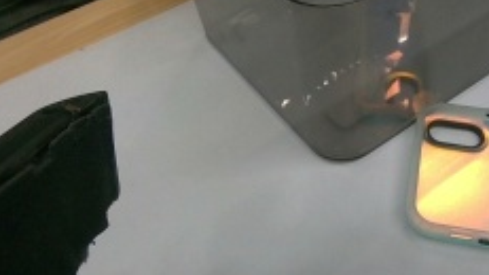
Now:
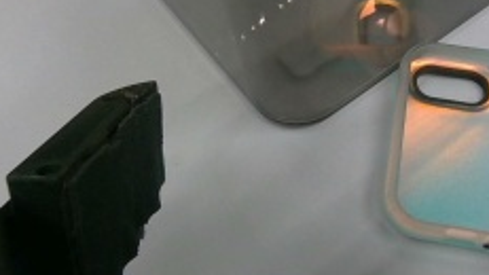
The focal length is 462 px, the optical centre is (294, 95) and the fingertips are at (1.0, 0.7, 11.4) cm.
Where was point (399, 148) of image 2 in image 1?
[417, 176]
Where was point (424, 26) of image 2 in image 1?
[435, 92]
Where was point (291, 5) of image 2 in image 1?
[342, 75]
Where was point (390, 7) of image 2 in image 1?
[410, 78]
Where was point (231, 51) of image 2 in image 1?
[295, 109]
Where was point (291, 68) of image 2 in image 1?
[337, 122]
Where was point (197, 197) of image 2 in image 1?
[266, 211]
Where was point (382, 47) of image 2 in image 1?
[403, 107]
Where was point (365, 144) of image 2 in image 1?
[392, 174]
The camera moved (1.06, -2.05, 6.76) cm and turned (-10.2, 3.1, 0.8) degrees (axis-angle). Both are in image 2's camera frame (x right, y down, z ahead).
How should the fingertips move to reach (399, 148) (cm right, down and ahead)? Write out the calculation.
In image 1: (417, 176)
Lens distortion: small
Corrected for the turn = (417, 176) rotated by (10.2, -3.1, -0.8) degrees = (389, 91)
Parallax in y = 91 − 148 = -57 px
Pixels from centre = 91 − 95 = -4 px
Depth = (focal length × move down − pixels from centre × move ahead) ÷ parallax = (462 × (-2.05) − (-4) × 6.76) ÷ (-57) = (-947.1 − (-27.04)) ÷ (-57) = -920.06 ÷ (-57) = 16.1 cm
Right of the camera = (x − centre x) × depth ÷ focal length = (399 − 294) × 16.1 ÷ 462 = 3.7 cm
Down from the camera = (y − centre y) × depth ÷ focal length = (148 − 95) × 16.1 ÷ 462 = 1.8 cm
From the fingertips = (right, down, depth) − fingertips = (3.7, 1.8, 16.1) − (1.0, 0.7, 11.4) = (2.7, 1.1, 4.7) cm
Between the fingers? no
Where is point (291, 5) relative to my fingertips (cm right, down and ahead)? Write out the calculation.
In image 1: (342, 75)
Lens distortion: small
Corrected for the turn = (342, 75) rotated by (10.2, -3.1, -0.8) degrees = (317, -9)
Parallax in x = 317 − 291 = 26 px
Pixels from centre = 317 − 294 = 23 px
Depth = (focal length × move right − pixels from centre × move ahead) ÷ parallax = (462 × 1.06 − 23 × 6.76) ÷ 26 = (489.72 − 155.48) ÷ 26 = 334.24 ÷ 26 = 12.9 cm
Right of the camera = (x − centre x) × depth ÷ focal length = (291 − 294) × 12.9 ÷ 462 = -0.1 cm
Down from the camera = (y − centre y) × depth ÷ focal length = (5 − 95) × 12.9 ÷ 462 = -2.5 cm
From the fingertips = (right, down, depth) − fingertips = (-0.1, -2.5, 12.9) − (1.0, 0.7, 11.4) = (-1.1, -3.2, 1.5) cm
Between the fingers? no
